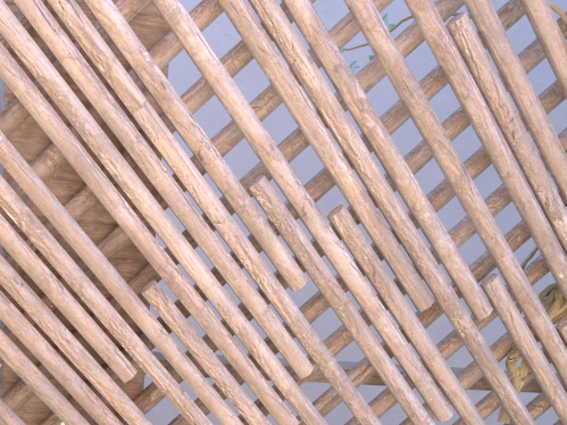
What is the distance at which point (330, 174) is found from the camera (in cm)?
165

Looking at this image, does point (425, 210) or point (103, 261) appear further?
point (425, 210)

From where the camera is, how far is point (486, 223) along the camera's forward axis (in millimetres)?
1726

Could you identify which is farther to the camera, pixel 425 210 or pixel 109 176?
pixel 425 210

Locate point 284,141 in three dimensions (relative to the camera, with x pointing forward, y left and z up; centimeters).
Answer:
(167, 0, 11)

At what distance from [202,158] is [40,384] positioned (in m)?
0.43

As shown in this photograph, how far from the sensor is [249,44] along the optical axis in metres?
1.57

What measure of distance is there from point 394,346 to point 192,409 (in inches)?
15.0

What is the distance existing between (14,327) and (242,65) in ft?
1.77

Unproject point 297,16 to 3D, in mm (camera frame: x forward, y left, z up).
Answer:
(1592, -17, 270)

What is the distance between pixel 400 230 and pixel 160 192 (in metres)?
0.41

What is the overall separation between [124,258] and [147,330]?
136 millimetres

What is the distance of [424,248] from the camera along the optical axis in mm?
1698

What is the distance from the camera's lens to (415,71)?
3.20 meters

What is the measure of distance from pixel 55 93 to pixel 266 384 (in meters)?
0.56

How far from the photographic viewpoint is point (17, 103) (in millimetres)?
1526

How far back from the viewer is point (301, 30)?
1.61 metres

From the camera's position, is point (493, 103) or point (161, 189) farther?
point (493, 103)

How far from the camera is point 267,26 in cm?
158

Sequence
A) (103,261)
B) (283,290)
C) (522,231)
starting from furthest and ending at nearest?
(522,231) → (283,290) → (103,261)

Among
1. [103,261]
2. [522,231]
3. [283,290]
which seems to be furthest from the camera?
[522,231]

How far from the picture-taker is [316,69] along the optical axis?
1.61m

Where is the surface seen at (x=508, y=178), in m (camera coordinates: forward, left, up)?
(1.73, -0.38, 0.05)
